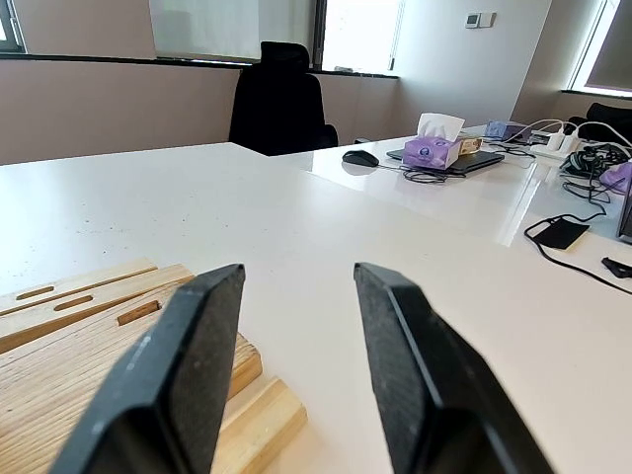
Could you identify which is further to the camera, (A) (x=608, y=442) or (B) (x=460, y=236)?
(B) (x=460, y=236)

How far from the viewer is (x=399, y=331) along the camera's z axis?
6.5cm

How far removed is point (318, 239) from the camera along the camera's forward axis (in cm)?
44.6

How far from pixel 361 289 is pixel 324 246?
336mm

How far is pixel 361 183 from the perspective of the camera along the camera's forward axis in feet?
2.246

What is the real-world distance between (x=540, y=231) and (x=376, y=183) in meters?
0.324

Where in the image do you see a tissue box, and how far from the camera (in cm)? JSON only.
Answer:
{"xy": [434, 150], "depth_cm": 75.1}

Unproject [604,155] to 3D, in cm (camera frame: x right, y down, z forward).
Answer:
(82.6, -27.5, 83.1)

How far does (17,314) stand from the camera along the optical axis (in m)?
0.258

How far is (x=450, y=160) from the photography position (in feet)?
2.510

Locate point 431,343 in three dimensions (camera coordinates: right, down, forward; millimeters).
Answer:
(25, 18, 61)

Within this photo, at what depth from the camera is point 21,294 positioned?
11.04 inches

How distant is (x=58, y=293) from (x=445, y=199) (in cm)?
63.6

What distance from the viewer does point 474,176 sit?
2.554 feet

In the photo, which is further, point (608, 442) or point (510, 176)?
point (510, 176)

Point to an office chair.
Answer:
(280, 94)

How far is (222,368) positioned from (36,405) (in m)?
0.194

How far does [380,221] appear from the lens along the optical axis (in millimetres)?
508

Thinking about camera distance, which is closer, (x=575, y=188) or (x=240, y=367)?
(x=240, y=367)
